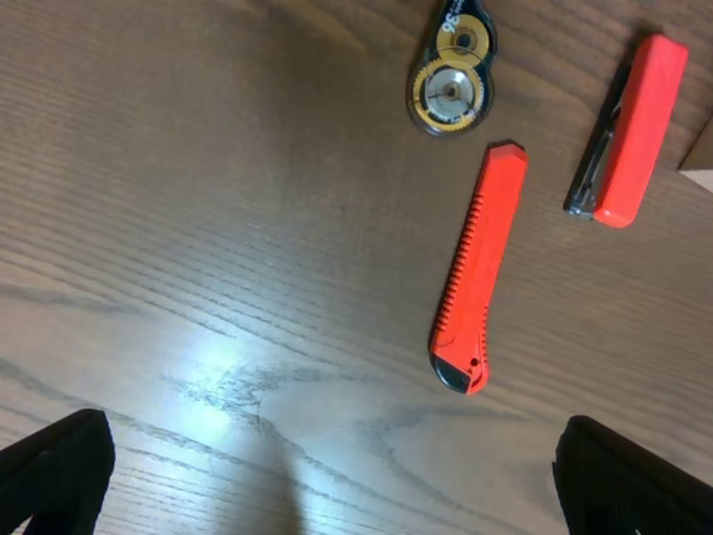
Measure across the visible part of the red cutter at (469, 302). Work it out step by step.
True span: about 14.3 cm
Edges: (454, 388), (498, 147)
Span in the image = sqrt((498 - 454)^2 + (388 - 147)^2) = 245 px
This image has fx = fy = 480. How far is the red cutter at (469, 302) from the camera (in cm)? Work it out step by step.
Depth = focal length * true span / span in the image = 480 * 14.3 / 245 = 28.0 cm
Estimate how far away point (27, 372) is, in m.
0.28
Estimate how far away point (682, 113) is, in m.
0.28
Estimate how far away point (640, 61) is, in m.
0.26
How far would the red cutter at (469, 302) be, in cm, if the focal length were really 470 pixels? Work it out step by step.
Depth = focal length * true span / span in the image = 470 * 14.3 / 245 = 27.4 cm
